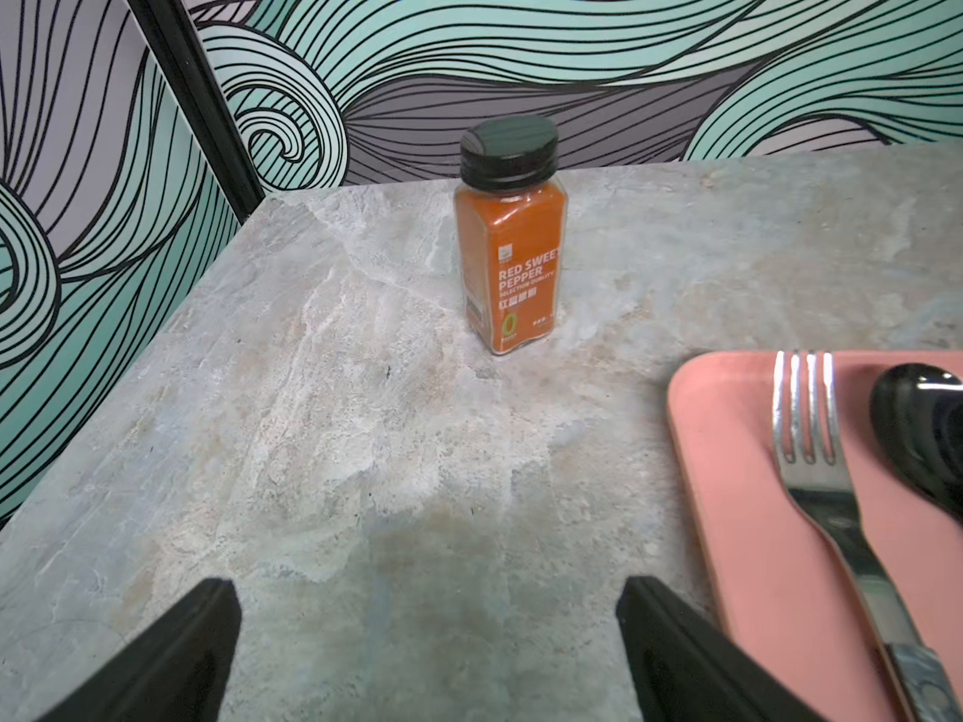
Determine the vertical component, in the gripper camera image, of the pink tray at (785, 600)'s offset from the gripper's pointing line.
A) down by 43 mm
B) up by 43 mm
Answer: A)
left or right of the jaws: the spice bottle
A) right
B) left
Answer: A)
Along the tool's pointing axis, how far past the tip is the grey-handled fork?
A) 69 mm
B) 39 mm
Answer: A)
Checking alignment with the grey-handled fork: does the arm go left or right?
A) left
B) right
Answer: B)
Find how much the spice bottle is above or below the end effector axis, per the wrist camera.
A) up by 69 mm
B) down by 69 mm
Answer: A)
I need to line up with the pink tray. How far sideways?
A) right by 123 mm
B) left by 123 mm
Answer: A)
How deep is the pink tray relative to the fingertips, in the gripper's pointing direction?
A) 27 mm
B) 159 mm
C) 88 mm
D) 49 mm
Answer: A)
